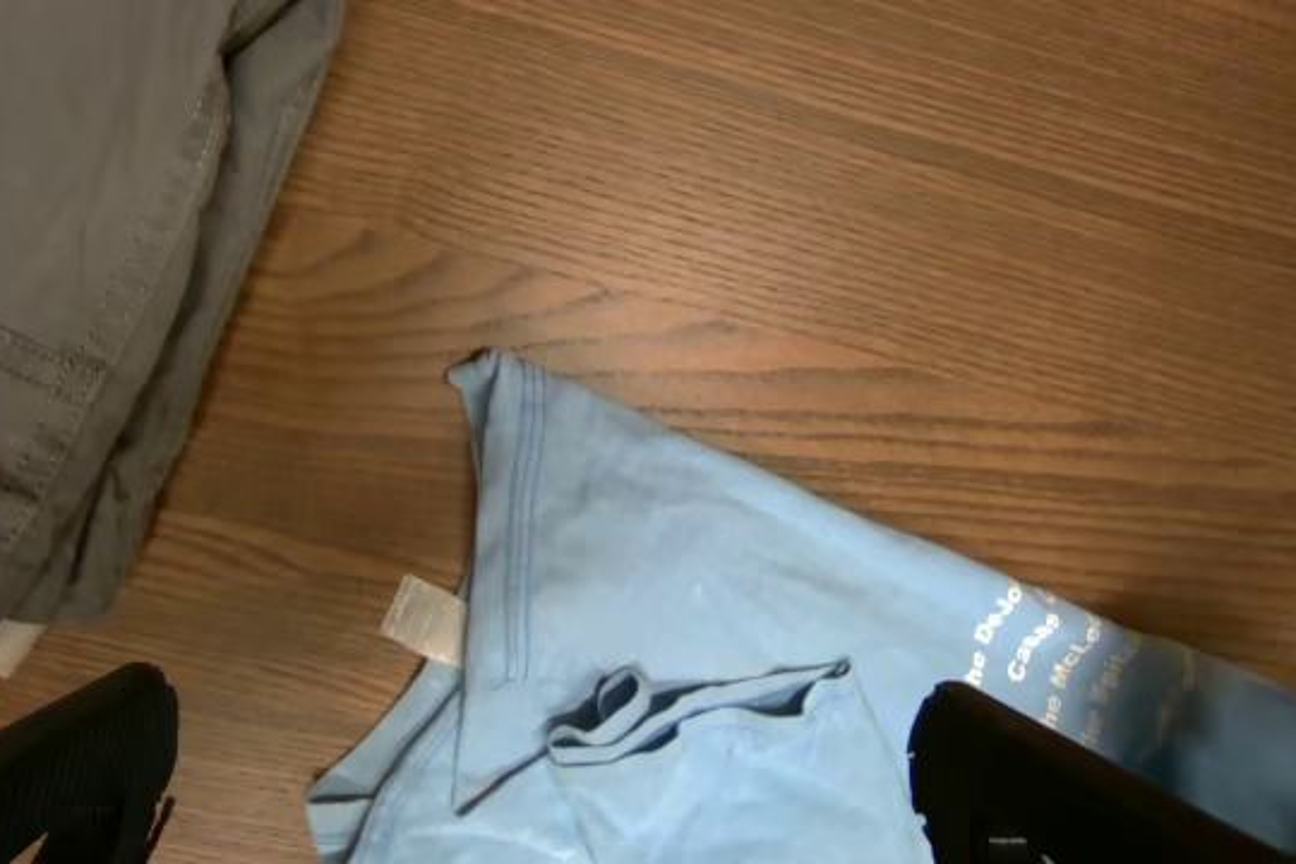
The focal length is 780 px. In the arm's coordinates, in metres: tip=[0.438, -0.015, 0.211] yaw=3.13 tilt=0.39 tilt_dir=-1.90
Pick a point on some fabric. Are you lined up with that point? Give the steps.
Fabric: pixel (37, 145)
Where the gripper would land: (478, 473)
Gap right in the image: about -0.116 m
Gap up in the image: about 0.098 m
Image right, in the arm's axes = (cos(yaw), sin(yaw)) = (cos(3.13), sin(3.13)) = (-1.000, 0.012)
Image up, in the arm's axes = (-sin(yaw), cos(yaw)) = (-0.012, -1.000)
Move = gap right * image right + gap up * image up = -0.116 * (-1.000, 0.012) + 0.098 * (-0.012, -1.000) = (0.115, -0.099) m
Goal = tip + move = (0.438, -0.015) + (0.115, -0.099) = (0.553, -0.114) m
Distance to move = sqrt(0.115^2 + (-0.099)^2) = 0.152 m
Lined up (within 0.02 m)? 0.152 >= 0.02, so no
